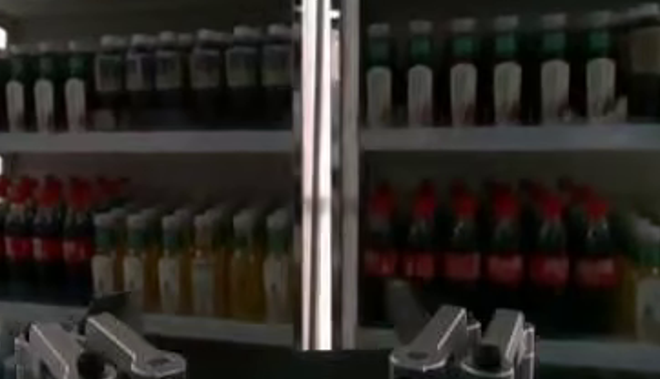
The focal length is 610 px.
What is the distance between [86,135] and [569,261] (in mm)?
933

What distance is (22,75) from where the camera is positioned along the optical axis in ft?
4.044

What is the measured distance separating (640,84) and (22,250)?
1207mm

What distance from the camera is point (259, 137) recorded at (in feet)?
3.670

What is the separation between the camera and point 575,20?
108.9 centimetres

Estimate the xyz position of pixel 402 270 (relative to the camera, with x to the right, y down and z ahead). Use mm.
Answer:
(123, 143, 1101)

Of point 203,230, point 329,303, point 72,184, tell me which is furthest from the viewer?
point 72,184

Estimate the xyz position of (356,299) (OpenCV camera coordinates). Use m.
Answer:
(0.042, 0.195, 1.094)

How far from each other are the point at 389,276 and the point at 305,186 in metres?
0.242

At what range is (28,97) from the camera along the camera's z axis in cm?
124.0

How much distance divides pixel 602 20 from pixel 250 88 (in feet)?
2.058

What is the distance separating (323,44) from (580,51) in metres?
0.454

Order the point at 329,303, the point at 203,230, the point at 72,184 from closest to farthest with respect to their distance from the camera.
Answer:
the point at 329,303 < the point at 203,230 < the point at 72,184

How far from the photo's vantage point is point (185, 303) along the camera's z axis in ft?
3.827

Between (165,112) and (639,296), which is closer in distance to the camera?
(639,296)

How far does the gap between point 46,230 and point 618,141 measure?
107.5 centimetres

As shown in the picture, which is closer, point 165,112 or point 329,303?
point 329,303

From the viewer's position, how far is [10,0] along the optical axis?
4.331 ft

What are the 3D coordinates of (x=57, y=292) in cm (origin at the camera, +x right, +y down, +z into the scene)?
(-57.3, 21.7, 121.5)

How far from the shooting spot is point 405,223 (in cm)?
112.2

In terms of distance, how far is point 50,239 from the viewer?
3.925 feet

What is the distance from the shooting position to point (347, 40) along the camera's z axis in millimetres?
1044
